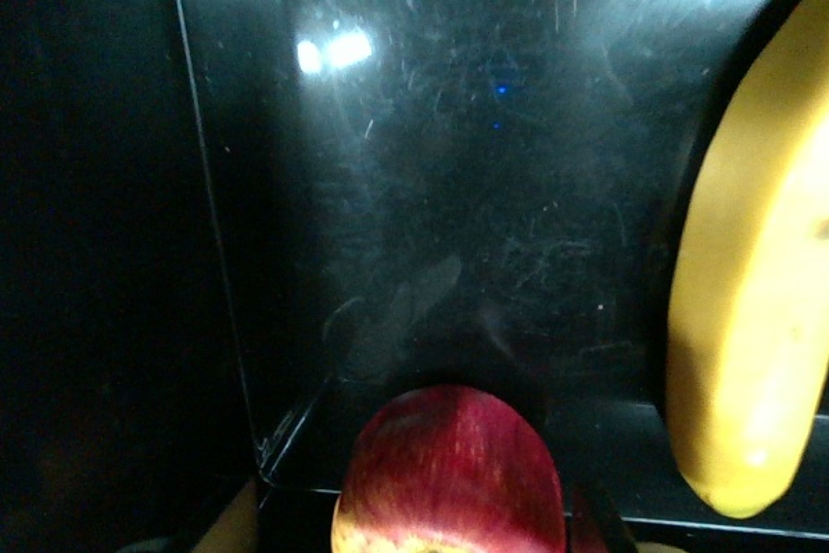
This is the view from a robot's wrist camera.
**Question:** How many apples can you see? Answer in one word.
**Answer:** One

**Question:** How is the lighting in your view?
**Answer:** The scene is mostly dark, with bright glare reflecting off the shiny black surface.

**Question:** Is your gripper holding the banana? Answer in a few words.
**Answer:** No, not the banana.

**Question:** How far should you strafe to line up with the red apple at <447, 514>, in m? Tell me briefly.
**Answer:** Approximately 0.010 metres right.

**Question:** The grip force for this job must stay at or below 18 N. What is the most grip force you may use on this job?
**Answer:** I may use at most 18 N of grip force.

